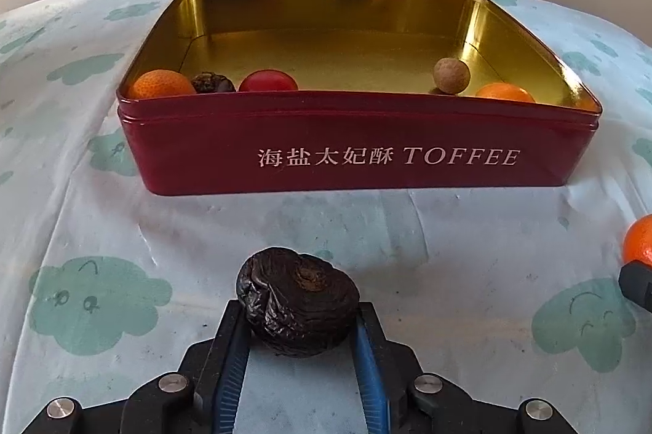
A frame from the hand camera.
In photo terms, if a rope tied to the brown longan is pulled rightwards, does the brown longan move toward the centre or away from the centre? Answer: away from the centre
Asked to hand over the left-hand one of the two as seen in the picture, which would you give, the dark wrinkled fruit at (298, 307) or the brown longan? Answer: the dark wrinkled fruit
